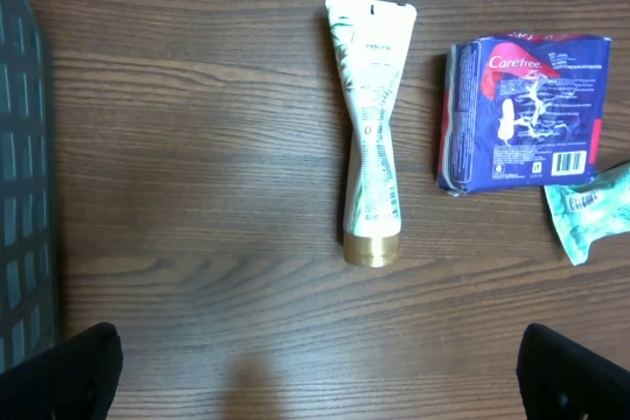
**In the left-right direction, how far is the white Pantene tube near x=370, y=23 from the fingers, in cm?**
Right by 4 cm.

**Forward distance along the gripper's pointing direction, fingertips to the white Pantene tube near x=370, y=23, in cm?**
25 cm.

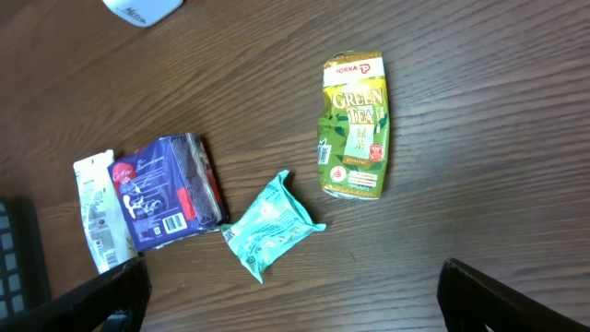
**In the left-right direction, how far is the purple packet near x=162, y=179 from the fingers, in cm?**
Left by 15 cm.

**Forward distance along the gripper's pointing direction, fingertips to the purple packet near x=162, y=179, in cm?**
23 cm.

